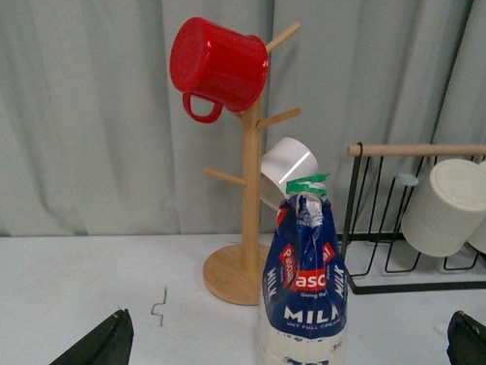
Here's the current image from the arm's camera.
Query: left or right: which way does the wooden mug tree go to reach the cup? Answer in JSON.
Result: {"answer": "right"}
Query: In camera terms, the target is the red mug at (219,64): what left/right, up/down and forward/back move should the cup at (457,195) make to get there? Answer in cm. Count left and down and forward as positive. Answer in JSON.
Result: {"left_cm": 24.8, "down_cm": -10.5, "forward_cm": -7.7}
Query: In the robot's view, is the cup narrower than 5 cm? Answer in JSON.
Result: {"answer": false}
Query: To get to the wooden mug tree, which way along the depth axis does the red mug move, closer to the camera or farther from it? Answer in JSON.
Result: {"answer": "farther"}
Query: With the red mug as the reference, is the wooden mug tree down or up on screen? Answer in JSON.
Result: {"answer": "down"}
